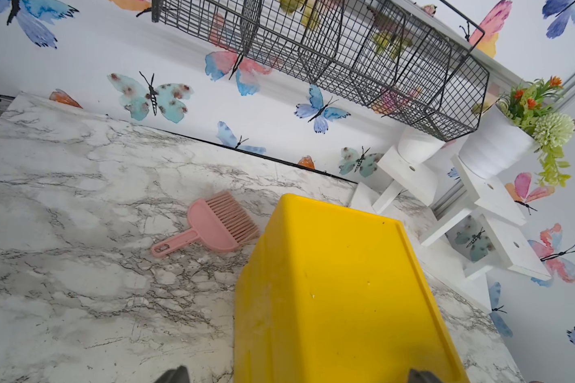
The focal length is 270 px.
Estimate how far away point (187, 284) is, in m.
0.429
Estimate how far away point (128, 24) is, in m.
0.464
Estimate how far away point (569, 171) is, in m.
0.679
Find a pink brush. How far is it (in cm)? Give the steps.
Location: (223, 227)
Endpoints: (162, 257), (243, 209)
Size in the image = √((243 - 162)² + (257 - 209)²) = 94 px
True size ≈ 17.3 cm
Distance = focal length · true size / size in the image = 270 · 17.3 / 94 = 49.7 cm
